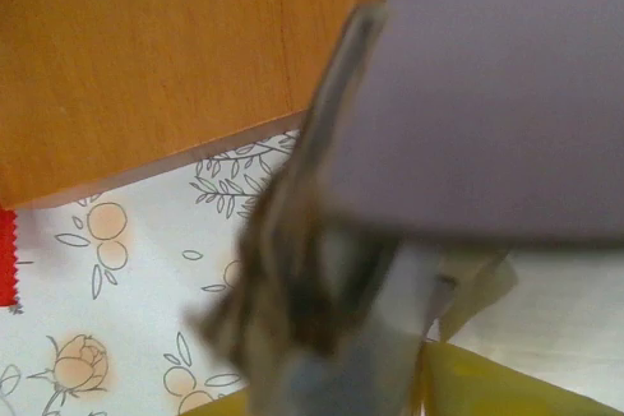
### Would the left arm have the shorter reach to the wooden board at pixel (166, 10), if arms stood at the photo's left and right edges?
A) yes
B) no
A

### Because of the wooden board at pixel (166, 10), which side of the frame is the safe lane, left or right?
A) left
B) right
B

